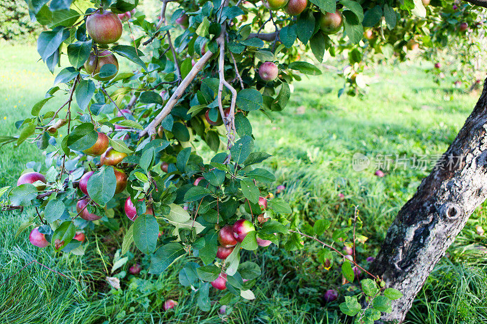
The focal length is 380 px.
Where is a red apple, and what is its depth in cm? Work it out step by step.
Pixel: (104, 27)
Endpoints: (86, 18), (121, 35)
Apparent span = √((121 - 86)² + (35 - 18)²) = 39 px
True span ≈ 7.2 cm
Distance from the camera = focal length · true span / apparent span = 380 · 7.2 / 39 = 70.2 cm
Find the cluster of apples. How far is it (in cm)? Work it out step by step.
Pixel: (232, 239)
Endpoints: (212, 284), (262, 197)
Apparent span = √((262 - 212)² + (284 - 197)²) = 100 px
True span ≈ 23.0 cm
Distance from the camera = focal length · true span / apparent span = 380 · 23.0 / 100 = 87.4 cm
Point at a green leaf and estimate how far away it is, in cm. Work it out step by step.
Pixel: (145, 233)
Endpoints: (143, 214), (148, 253)
Apparent span = √((148 - 143)² + (253 - 214)²) = 39 px
True span ≈ 7.7 cm
Distance from the camera = focal length · true span / apparent span = 380 · 7.7 / 39 = 75.0 cm
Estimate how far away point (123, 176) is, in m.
0.814
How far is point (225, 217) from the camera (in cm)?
87.4
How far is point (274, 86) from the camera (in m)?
1.132
